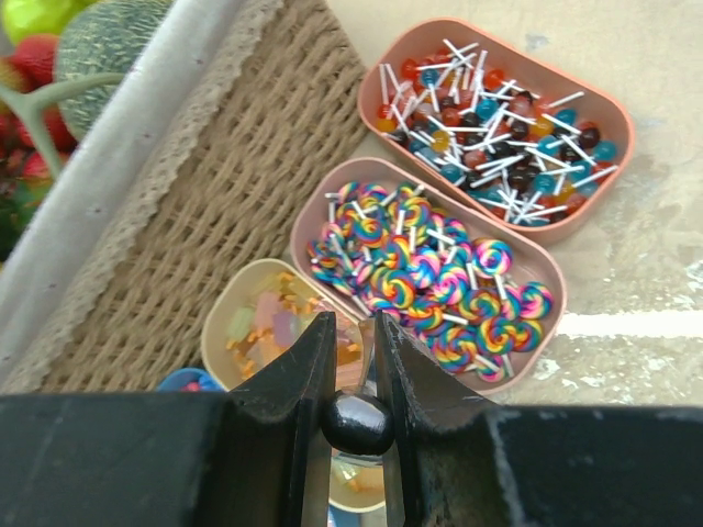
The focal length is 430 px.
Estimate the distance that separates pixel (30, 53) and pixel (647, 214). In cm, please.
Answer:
42.4 cm
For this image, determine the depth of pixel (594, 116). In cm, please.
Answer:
27.5 cm
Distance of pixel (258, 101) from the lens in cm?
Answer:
27.1 cm
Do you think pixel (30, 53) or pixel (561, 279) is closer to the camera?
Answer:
pixel (561, 279)
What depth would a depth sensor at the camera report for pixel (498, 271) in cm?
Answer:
27.4 cm
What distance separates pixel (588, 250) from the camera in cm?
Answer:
28.3 cm
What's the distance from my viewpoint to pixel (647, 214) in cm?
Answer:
27.5 cm
